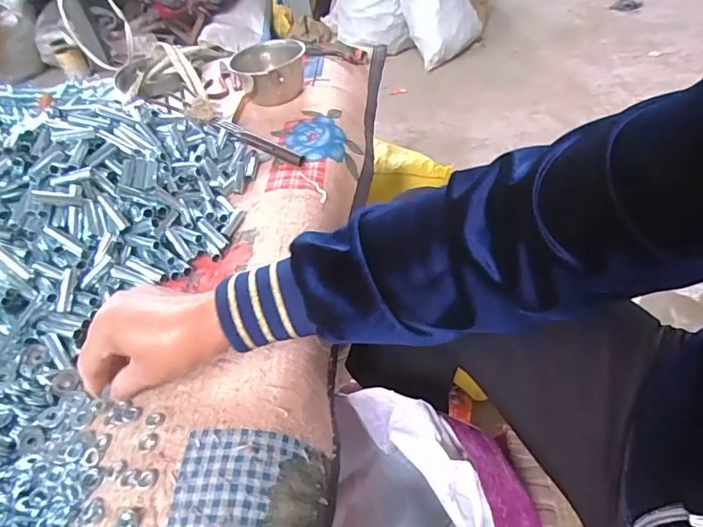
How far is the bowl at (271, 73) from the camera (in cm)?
77.0
